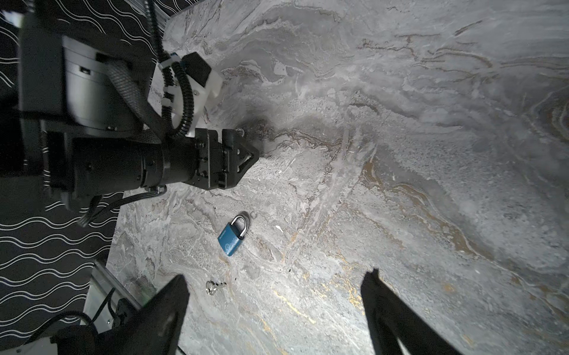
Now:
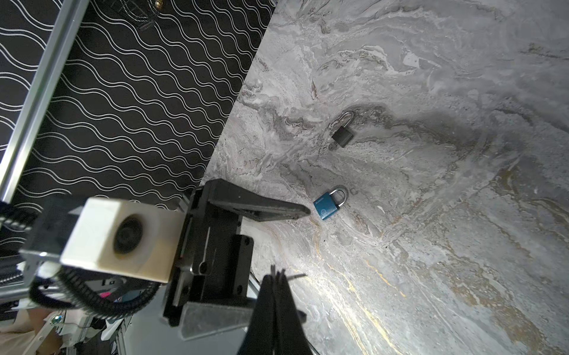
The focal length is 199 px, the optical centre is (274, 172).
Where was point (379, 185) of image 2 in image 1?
[273, 202]
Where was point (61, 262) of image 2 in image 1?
moved
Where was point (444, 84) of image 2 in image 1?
[308, 87]
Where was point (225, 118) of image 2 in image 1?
hidden
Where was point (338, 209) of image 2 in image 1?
[241, 239]
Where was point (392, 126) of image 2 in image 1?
[275, 137]
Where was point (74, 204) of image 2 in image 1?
moved
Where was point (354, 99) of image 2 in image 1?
[240, 116]
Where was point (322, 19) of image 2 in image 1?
[203, 40]
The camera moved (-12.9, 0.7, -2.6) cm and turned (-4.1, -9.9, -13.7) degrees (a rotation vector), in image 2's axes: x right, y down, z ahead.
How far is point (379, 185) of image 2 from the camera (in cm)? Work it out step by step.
Match in image 1: (273, 202)
Lens distortion: small
Without the rotation = (273, 202) rotated by (4.1, 9.9, 13.7) degrees = (302, 191)
Shift in x = 302 - 379 = -77 px
Pixels from centre = 302 - 274 = 28 px
Depth = (focal length · move right - pixels from centre · move ahead) / shift = (199 · (-12.9) - 28 · (-2.6)) / (-77) = (-2567.1 - (-72.8)) / (-77) = -2494.3 / (-77) = 32.4 cm
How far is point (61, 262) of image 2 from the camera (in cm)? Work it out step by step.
Match in image 1: it moved, so can't triangulate
Estimated depth ≈ 9.1 cm
